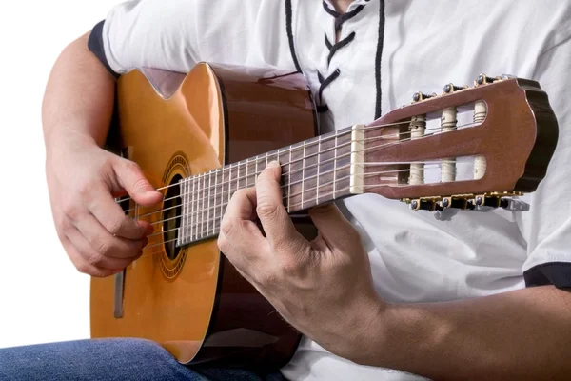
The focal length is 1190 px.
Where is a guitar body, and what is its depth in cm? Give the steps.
Position in the image: (199, 272)
Edges: (185, 361), (210, 67)
Size in pixels = √((210 - 185)² + (361 - 67)²) = 295 px
Real size ≈ 41.8 cm
Depth = focal length × real size / size in pixels = 1190 × 41.8 / 295 = 168.6 cm
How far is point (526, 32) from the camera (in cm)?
142.3
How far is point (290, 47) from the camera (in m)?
1.72
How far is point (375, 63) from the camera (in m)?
1.56
